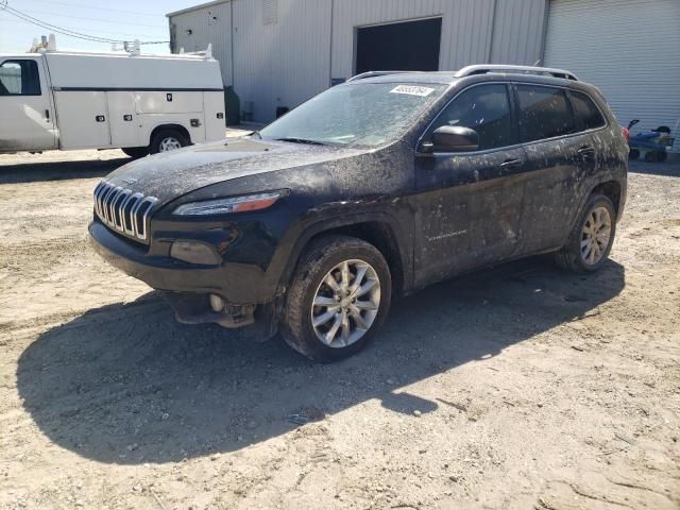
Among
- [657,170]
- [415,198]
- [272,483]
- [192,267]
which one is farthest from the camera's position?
[657,170]

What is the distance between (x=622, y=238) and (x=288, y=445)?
5554 millimetres

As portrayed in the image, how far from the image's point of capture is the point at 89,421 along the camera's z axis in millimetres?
2861

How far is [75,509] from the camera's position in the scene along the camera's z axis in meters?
2.26

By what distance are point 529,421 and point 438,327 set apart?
4.10 feet

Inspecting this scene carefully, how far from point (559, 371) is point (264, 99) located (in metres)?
26.0

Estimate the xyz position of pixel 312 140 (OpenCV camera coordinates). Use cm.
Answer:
(-20, -83, 399)

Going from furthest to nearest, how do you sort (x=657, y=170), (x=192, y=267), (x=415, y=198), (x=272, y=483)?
(x=657, y=170), (x=415, y=198), (x=192, y=267), (x=272, y=483)

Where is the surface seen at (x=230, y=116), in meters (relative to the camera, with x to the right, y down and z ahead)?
(-5.22, -6.58, 26.09)

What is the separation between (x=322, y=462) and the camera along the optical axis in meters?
2.61

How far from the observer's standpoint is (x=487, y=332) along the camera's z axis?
162 inches

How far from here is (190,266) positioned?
3.00m

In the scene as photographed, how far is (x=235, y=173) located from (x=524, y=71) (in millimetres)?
2868

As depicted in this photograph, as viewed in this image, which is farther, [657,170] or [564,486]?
[657,170]

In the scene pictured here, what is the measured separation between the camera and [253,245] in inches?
119

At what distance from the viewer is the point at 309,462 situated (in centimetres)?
261

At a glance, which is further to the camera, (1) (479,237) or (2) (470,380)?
(1) (479,237)

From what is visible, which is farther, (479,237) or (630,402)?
(479,237)

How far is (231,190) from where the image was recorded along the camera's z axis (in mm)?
3041

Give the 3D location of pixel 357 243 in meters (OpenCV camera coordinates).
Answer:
(0.11, -0.07, 3.43)

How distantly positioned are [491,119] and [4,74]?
31.9 ft

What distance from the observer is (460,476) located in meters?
2.54

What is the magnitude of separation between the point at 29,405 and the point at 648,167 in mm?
12948
